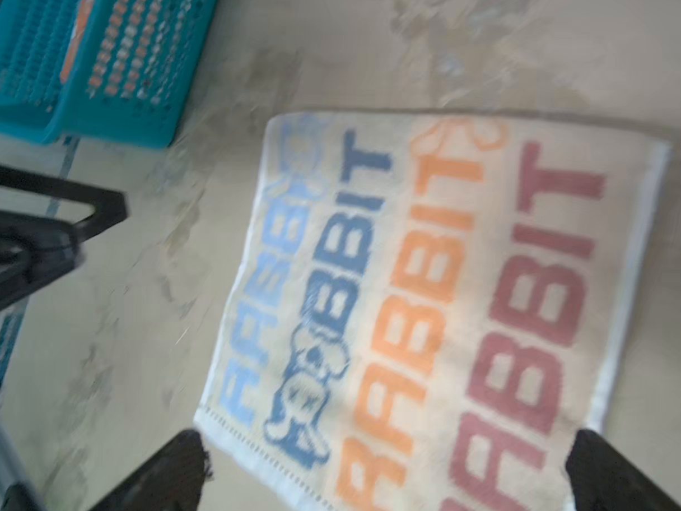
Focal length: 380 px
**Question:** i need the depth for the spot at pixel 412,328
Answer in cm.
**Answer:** 22.4cm or so.

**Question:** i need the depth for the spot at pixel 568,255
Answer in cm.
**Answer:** 17.7cm or so.

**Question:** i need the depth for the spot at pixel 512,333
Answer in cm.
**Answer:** 18.9cm or so.

